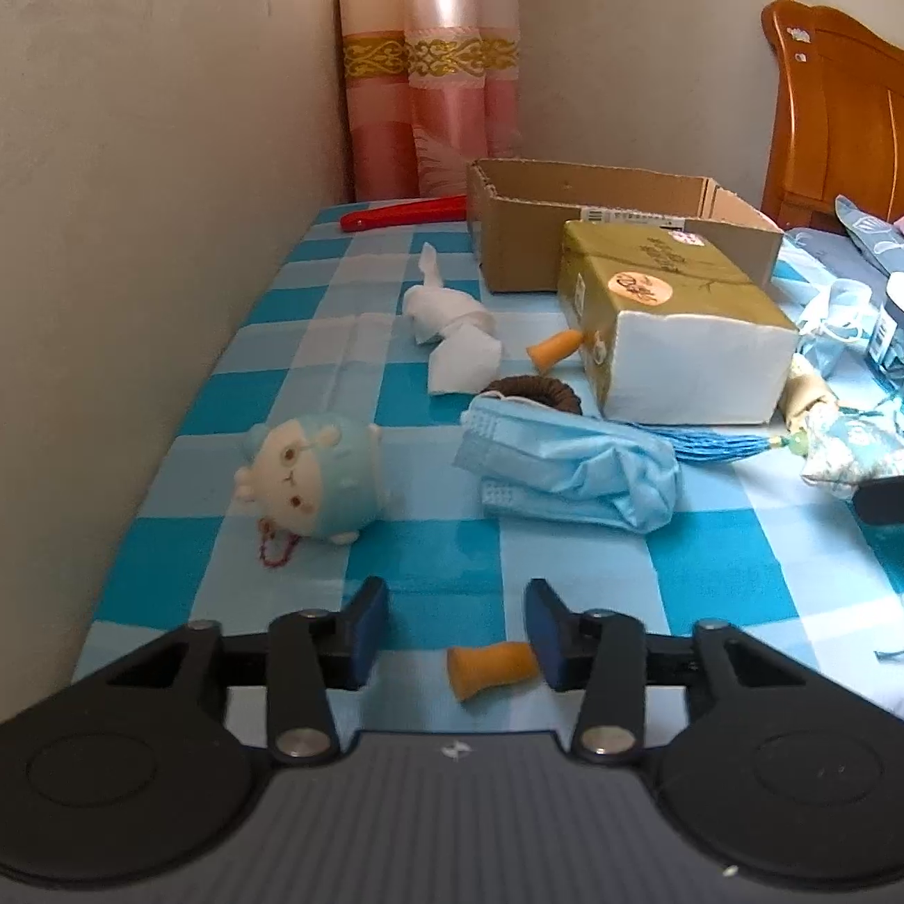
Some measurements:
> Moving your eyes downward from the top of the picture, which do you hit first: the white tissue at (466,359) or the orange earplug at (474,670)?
the white tissue
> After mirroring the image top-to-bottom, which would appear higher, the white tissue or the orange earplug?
the orange earplug
